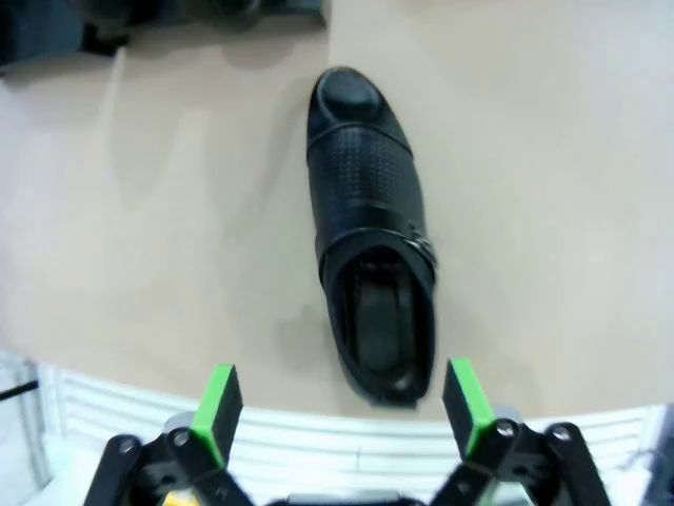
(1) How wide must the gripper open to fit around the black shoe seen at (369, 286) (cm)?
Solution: Around 7.7 cm, I'd say.
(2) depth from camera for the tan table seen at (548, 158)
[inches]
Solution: 12.3 in.
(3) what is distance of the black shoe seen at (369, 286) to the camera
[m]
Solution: That's 0.241 m.
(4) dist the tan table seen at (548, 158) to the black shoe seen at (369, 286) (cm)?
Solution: The distance is about 22.3 cm.
